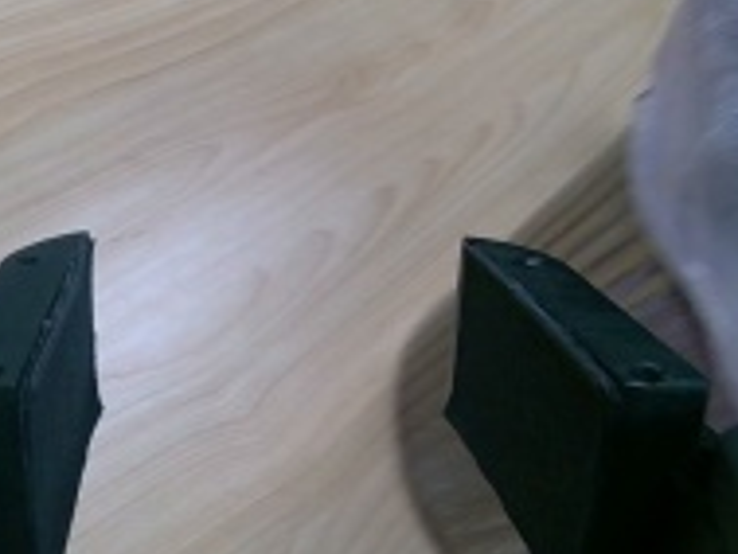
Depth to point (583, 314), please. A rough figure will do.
9 centimeters
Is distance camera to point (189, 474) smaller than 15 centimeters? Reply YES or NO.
NO
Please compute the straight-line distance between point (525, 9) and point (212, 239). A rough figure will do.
28 centimeters
